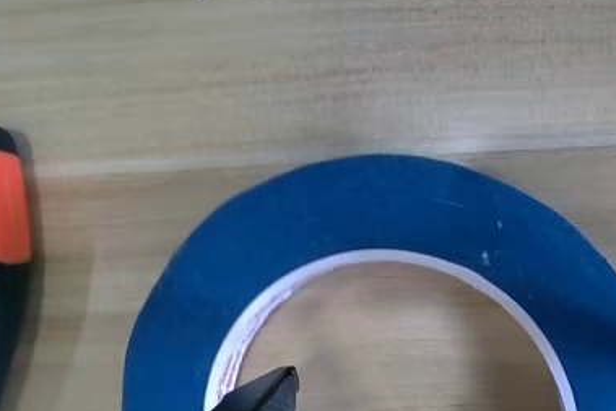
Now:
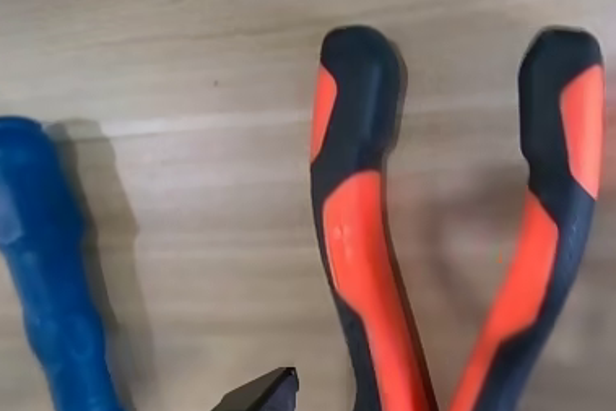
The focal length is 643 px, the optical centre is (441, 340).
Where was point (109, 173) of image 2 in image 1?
out of view
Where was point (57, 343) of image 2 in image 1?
out of view
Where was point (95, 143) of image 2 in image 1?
out of view
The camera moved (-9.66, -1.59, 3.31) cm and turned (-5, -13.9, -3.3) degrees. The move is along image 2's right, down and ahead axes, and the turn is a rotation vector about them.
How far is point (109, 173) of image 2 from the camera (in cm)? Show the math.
Match in image 1: out of view, so can't triangulate
Depth by eye ≈ 17.5 cm
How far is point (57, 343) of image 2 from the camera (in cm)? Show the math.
Match in image 1: out of view, so can't triangulate
Depth by eye ≈ 17.4 cm
